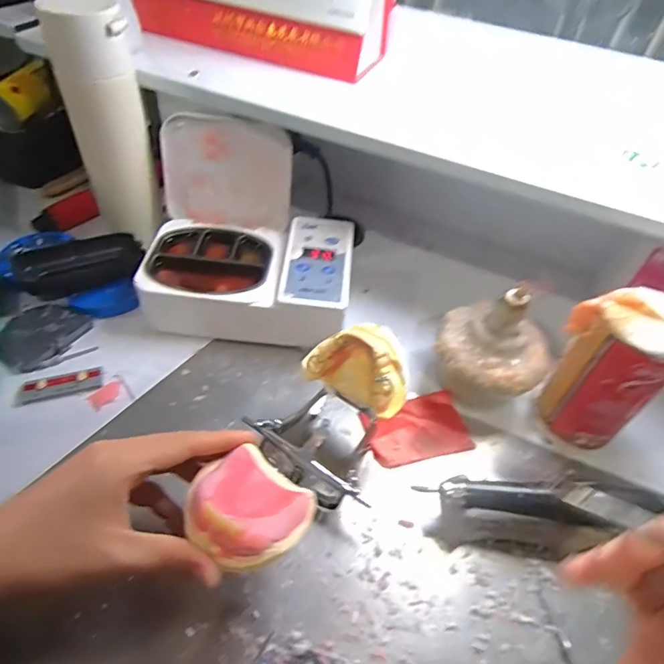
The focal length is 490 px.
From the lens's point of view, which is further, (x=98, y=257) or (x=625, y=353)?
(x=98, y=257)

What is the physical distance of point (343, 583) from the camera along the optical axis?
0.324 m

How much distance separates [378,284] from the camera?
20.98 inches

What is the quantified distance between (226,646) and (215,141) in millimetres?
415

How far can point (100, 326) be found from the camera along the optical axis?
45.0cm

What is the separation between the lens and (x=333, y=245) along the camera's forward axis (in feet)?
1.526

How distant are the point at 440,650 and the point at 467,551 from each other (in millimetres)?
66

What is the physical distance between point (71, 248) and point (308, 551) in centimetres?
35.8

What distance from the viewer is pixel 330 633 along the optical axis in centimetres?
30.3

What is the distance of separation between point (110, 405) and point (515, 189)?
0.377m

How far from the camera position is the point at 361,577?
328 millimetres

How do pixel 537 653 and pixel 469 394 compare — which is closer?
pixel 537 653

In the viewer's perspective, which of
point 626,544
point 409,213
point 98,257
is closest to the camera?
point 626,544

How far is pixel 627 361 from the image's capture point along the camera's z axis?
1.077ft

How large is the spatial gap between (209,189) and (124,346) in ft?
0.579

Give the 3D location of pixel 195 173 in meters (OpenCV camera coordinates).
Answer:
(-0.136, -0.158, 0.487)

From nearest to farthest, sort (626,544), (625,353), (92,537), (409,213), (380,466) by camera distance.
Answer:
(626,544) < (92,537) < (625,353) < (380,466) < (409,213)

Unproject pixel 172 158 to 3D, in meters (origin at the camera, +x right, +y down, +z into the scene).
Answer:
(-0.156, -0.170, 0.477)

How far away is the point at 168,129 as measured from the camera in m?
0.462

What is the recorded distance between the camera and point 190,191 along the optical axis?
0.495 metres

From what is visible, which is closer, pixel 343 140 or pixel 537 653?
pixel 537 653

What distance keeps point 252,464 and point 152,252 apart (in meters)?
0.248

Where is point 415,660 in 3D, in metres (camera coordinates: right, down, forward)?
(0.051, 0.200, 0.297)
